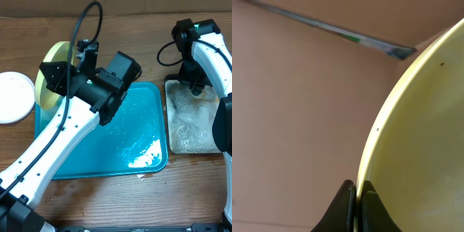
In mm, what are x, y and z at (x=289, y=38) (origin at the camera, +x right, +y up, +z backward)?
(-198, 260, -713)

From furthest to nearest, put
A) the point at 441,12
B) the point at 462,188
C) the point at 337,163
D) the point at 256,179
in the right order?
1. the point at 337,163
2. the point at 256,179
3. the point at 441,12
4. the point at 462,188

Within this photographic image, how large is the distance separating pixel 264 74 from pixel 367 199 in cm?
66.7

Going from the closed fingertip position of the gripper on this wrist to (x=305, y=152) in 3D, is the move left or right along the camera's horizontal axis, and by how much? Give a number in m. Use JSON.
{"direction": "left", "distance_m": 0.138}

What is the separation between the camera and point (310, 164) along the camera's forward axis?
669mm

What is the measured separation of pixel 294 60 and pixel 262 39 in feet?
0.380

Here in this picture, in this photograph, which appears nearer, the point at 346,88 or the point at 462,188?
the point at 462,188

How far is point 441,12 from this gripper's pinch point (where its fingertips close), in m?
0.586

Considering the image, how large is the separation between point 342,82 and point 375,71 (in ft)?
0.503

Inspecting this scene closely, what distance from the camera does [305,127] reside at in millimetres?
680

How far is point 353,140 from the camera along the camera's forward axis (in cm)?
73.0

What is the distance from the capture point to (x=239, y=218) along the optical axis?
1.904 feet

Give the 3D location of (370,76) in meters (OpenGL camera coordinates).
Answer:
(0.086, 0.152, -0.800)

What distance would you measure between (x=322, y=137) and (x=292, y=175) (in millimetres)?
149

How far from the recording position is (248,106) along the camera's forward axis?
63.3cm

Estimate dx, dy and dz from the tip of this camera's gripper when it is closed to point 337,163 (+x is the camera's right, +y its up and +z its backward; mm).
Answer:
(-38, -125, -603)

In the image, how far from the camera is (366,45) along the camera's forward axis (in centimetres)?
81.6

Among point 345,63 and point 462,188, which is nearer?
point 462,188

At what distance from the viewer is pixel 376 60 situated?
2.718 ft

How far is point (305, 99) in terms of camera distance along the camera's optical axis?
696 mm

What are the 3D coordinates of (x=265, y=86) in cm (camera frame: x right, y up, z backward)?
(-25.4, 9.1, -65.9)

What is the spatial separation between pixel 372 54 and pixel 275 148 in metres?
0.498

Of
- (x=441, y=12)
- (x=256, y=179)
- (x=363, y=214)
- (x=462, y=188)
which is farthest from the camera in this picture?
(x=256, y=179)

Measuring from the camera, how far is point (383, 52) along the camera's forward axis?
0.842 meters

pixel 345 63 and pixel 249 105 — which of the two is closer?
pixel 249 105

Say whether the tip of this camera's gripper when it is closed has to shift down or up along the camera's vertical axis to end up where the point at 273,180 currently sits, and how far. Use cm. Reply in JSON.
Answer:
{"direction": "down", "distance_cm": 15.7}

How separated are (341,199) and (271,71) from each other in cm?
66.9
